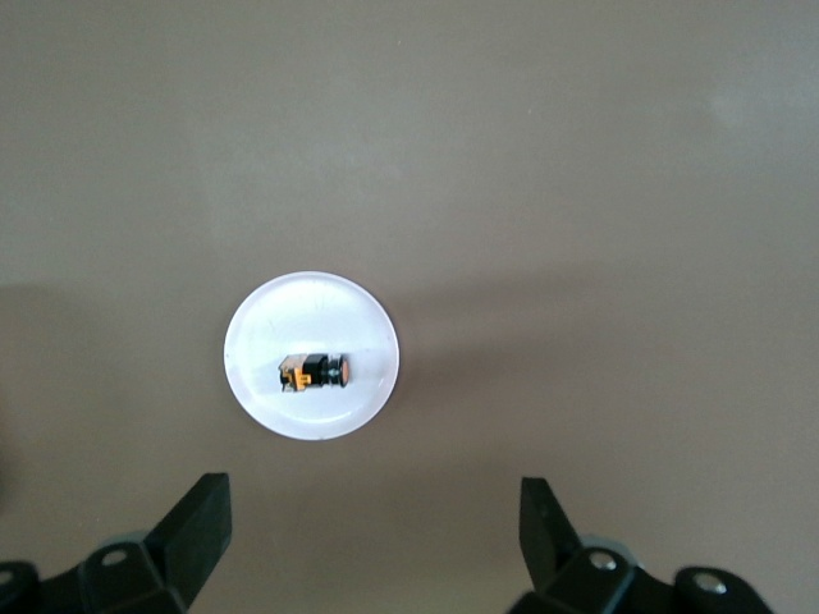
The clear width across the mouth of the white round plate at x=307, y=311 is 17.4 centimetres.
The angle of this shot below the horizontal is 80 degrees.
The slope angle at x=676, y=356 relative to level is 0 degrees.
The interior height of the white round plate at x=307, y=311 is 1.5 centimetres.
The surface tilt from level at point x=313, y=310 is 2 degrees.
